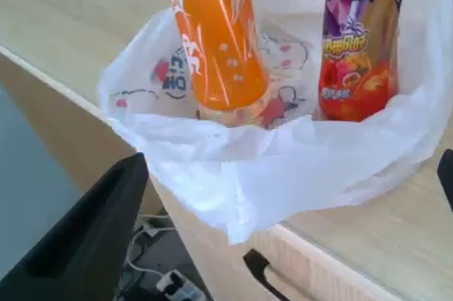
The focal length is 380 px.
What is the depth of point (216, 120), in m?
0.32
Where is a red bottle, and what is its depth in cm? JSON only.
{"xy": [362, 53], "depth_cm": 25.8}
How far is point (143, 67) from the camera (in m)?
0.33
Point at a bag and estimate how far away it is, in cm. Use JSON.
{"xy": [282, 163], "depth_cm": 19.9}
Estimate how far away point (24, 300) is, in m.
0.07
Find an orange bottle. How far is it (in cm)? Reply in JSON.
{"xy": [217, 42], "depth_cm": 27.5}
